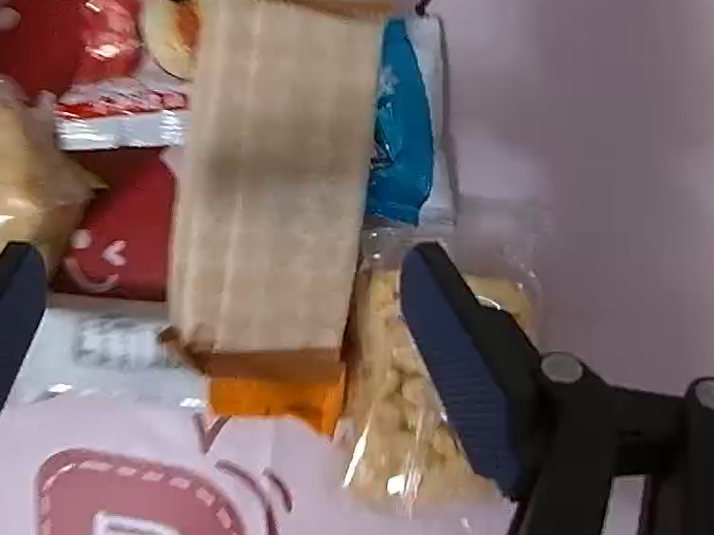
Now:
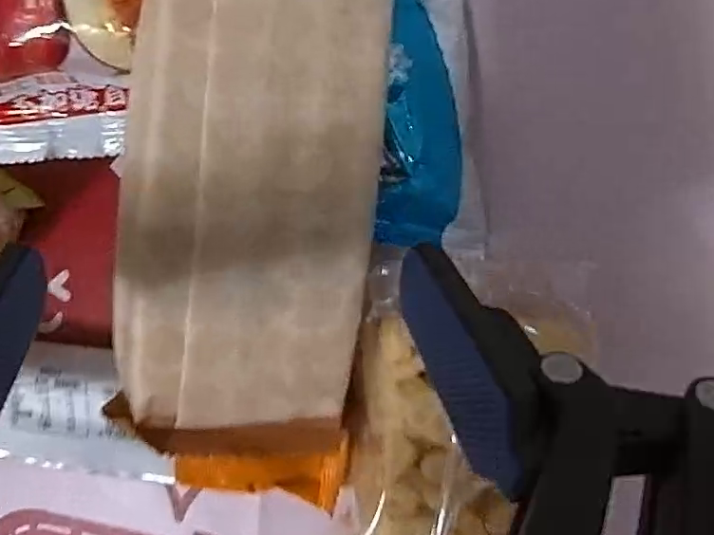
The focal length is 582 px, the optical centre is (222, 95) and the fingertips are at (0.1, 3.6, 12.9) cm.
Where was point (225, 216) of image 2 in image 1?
[258, 188]
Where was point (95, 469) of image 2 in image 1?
[143, 396]
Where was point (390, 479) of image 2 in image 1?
[378, 398]
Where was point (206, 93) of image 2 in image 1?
[247, 99]
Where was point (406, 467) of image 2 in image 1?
[391, 389]
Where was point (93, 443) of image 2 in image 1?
[143, 375]
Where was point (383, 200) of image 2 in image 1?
[372, 182]
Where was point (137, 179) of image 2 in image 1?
[194, 161]
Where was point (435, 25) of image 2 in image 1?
[417, 53]
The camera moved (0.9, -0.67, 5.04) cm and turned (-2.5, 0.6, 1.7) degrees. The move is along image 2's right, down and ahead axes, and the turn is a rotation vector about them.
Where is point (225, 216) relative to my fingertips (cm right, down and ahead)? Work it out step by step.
Same point in image 1: (258, 188)
Lens distortion: small
Without the rotation = (258, 188) rotated by (2.5, -0.6, -1.7) degrees = (254, 161)
Shift in y = 161 − 216 = -55 px
Pixels from centre = 161 − 95 = 66 px
Depth = (focal length × move down − pixels from centre × move ahead) ÷ shift = (582 × (-0.67) − 66 × 5.04) ÷ (-55) = (-389.94 − 332.64) ÷ (-55) = -722.58 ÷ (-55) = 13.1 cm
Right of the camera = (x − centre x) × depth ÷ focal length = (225 − 222) × 13.1 ÷ 582 = 0.1 cm
Down from the camera = (y − centre y) × depth ÷ focal length = (216 − 95) × 13.1 ÷ 582 = 2.7 cm
Offset = (right, down, depth) − fingertips = (0.1, 2.7, 13.1) − (0.1, 3.6, 12.9) = (0.0, -0.9, 0.2) cm
Would the fingertips close on that exact spot? yes
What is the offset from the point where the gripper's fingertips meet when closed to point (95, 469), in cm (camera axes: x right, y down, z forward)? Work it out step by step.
Same point in image 1: (143, 396)
Lens distortion: too large to triangulate
Depth ≈ 13.7 cm
Right of the camera ≈ -3.6 cm
Down from the camera ≈ 10.6 cm
Offset = (right, down, depth) − fingertips = (-3.6, 10.6, 13.7) − (0.1, 3.6, 12.9) = (-3.7, 7.0, 0.8) cm
Would the fingertips close on that exact spot? no
